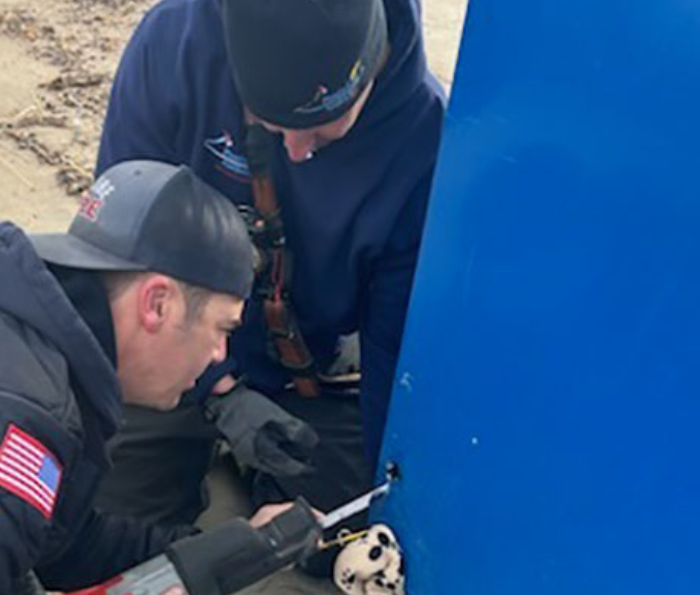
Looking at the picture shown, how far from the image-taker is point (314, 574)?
2470 mm

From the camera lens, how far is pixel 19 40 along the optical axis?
5.18 metres

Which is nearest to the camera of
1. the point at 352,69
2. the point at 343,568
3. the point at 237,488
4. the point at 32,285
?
the point at 32,285

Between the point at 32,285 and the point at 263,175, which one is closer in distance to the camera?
the point at 32,285

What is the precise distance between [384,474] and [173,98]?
2.65 feet

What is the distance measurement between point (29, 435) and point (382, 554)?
0.85 metres

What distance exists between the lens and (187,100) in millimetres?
2263

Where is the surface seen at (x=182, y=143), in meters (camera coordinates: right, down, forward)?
(-0.32, -0.30, 2.33)

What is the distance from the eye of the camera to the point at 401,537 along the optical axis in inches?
84.6

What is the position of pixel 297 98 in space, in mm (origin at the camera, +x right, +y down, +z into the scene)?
(-82, -308, 1872)

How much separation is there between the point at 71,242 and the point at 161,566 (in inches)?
24.1

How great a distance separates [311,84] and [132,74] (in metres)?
0.59

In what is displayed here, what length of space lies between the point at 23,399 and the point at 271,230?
32.5 inches

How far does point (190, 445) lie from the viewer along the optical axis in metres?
2.60

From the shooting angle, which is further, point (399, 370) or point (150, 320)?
point (399, 370)

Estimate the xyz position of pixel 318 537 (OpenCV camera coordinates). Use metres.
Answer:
(-0.06, 0.43, 2.11)

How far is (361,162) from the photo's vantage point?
220 centimetres

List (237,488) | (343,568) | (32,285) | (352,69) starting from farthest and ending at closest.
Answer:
(237,488) → (343,568) → (352,69) → (32,285)

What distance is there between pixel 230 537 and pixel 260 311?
57cm

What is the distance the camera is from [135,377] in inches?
68.7

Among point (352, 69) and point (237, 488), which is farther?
point (237, 488)

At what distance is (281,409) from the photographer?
249 cm

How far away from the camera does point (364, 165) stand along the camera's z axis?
7.20ft
